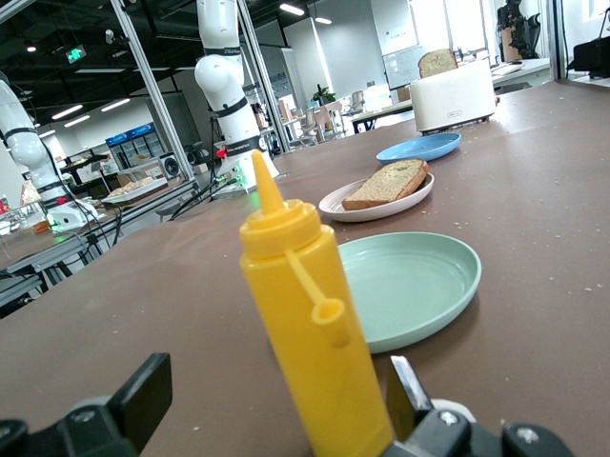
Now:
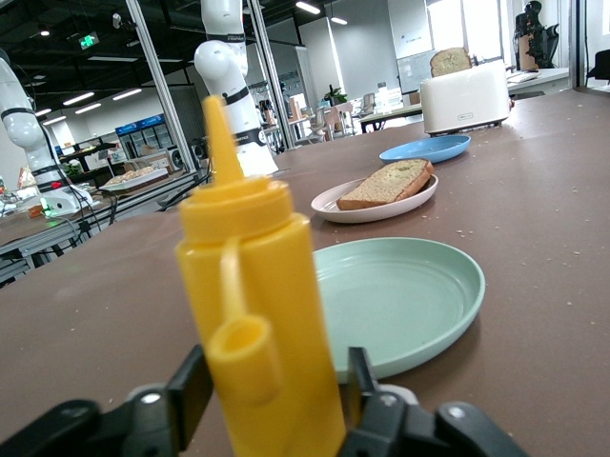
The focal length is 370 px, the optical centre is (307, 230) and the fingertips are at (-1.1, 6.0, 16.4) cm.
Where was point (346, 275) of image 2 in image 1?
[361, 267]
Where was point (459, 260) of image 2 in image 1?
[459, 248]
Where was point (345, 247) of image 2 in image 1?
[357, 243]
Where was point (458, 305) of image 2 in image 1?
[460, 285]
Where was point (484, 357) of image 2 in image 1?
[484, 325]
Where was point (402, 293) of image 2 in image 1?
[411, 279]
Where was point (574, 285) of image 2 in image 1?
[555, 263]
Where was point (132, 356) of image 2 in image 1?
[179, 349]
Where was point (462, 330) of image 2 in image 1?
[464, 306]
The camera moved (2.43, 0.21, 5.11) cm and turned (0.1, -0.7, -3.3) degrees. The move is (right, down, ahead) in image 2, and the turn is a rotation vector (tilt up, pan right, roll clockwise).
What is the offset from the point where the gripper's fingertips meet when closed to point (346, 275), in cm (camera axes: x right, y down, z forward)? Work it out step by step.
Match in image 1: (361, 267)
Lens distortion: small
Without the rotation = (361, 267) rotated by (-0.1, 0.7, 3.3) degrees = (363, 271)
Parallax in x = 363 - 346 = 17 px
Pixels from centre = 363 - 307 = 56 px
Depth = (focal length × move right - pixels from centre × move ahead) / parallax = (370 × 2.43 - 56 × 5.11) / 17 = (899.1 - 286.16) / 17 = 612.94 / 17 = 36.1 cm
Right of the camera = (x - centre x) × depth / focal length = (346 - 307) × 36.1 / 370 = 3.8 cm
Down from the camera = (y - centre y) × depth / focal length = (275 - 230) × 36.1 / 370 = 4.4 cm
From the fingertips = (right, down, depth) - fingertips = (3.8, 4.4, 36.1) - (-1.1, 6.0, 16.4) = (4.9, -1.6, 19.7) cm
Between the fingers? no
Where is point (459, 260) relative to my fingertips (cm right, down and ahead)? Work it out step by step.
Match in image 1: (459, 248)
Lens distortion: small
Without the rotation = (459, 248) rotated by (-0.1, 0.7, 3.3) degrees = (463, 258)
Parallax in x = 463 - 459 = 4 px, too small to triangulate
Depth by eye ≈ 30.6 cm
Right of the camera = (x - centre x) × depth / focal length = (459 - 307) × 30.6 / 370 = 12.6 cm
Down from the camera = (y - centre y) × depth / focal length = (260 - 230) × 30.6 / 370 = 2.5 cm
From the fingertips = (right, down, depth) - fingertips = (12.6, 2.5, 30.6) - (-1.1, 6.0, 16.4) = (13.7, -3.5, 14.2) cm
Between the fingers? no
